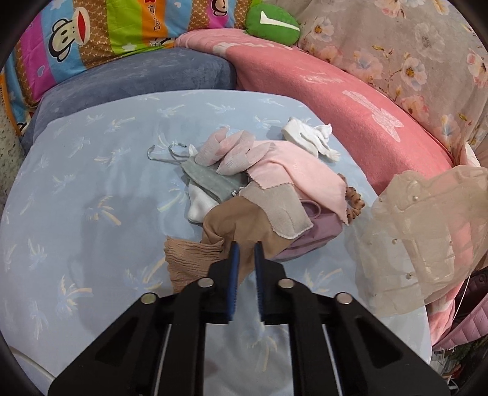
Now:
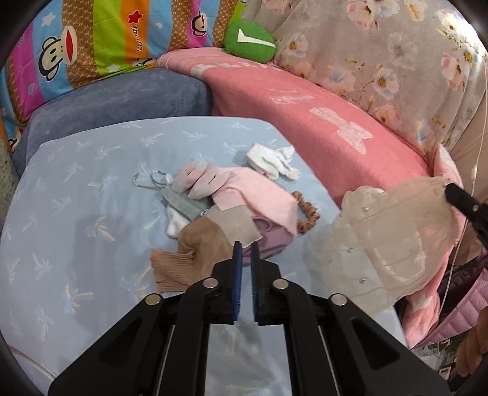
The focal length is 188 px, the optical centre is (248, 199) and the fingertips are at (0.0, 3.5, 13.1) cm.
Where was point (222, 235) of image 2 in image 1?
[266, 221]
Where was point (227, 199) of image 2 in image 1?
[268, 175]
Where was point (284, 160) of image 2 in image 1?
[323, 139]
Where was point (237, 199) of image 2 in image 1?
[282, 176]
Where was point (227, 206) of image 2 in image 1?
[271, 183]
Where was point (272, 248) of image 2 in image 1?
[322, 239]
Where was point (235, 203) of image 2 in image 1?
[280, 180]
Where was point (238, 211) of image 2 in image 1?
[284, 191]
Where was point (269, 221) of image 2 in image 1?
[318, 206]
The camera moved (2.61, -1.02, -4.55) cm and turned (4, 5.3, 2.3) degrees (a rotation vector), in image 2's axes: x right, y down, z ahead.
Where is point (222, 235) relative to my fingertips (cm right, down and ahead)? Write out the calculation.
Match in image 1: (266, 221)
Lens distortion: small
Without the rotation = (266, 221) rotated by (-4, -5.3, -2.3) degrees = (250, 234)
Disparity in x = 250 - 222 = 28 px
Pixels from centre = 250 - 248 = 2 px
Depth = (focal length * move right - pixels from centre * move ahead) / disparity = (188 * 2.61 - 2 * (-4.55)) / 28 = (490.68 - (-9.1)) / 28 = 499.78 / 28 = 17.8 cm
Right of the camera ≈ -2.5 cm
Down from the camera ≈ 3.6 cm
Offset = (right, down, depth) - fingertips = (-2.5, 3.6, 17.8) - (0.0, 3.5, 13.1) = (-2.5, 0.1, 4.7) cm
Is that point where the fingertips would close? no
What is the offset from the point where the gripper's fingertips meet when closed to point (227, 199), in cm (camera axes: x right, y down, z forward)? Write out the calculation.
Match in image 1: (268, 175)
Lens distortion: small
Without the rotation = (268, 175) rotated by (-4, -5.3, -2.3) degrees = (250, 188)
Disparity in x = 250 - 227 = 23 px
Pixels from centre = 250 - 248 = 2 px
Depth = (focal length * move right - pixels from centre * move ahead) / disparity = (188 * 2.61 - 2 * (-4.55)) / 23 = (490.68 - (-9.1)) / 23 = 499.78 / 23 = 21.7 cm
Right of the camera = (x - centre x) * depth / focal length = (227 - 248) * 21.7 / 188 = -2.4 cm
Down from the camera = (y - centre y) * depth / focal length = (199 - 199) * 21.7 / 188 = 0.0 cm
Offset = (right, down, depth) - fingertips = (-2.4, 0.0, 21.7) - (0.0, 3.5, 13.1) = (-2.4, -3.5, 8.6) cm
Is that point where the fingertips would close? no
